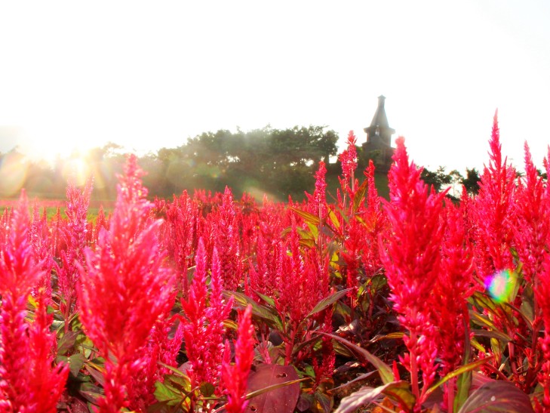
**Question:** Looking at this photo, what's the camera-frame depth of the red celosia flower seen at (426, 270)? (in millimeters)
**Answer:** 500 mm.

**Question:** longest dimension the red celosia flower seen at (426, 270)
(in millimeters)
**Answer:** 237 mm.

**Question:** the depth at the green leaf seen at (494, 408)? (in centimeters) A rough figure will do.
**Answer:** 54 cm.

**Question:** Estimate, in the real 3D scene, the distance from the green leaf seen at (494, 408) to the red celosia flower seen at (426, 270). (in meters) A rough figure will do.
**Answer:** 0.17 m.

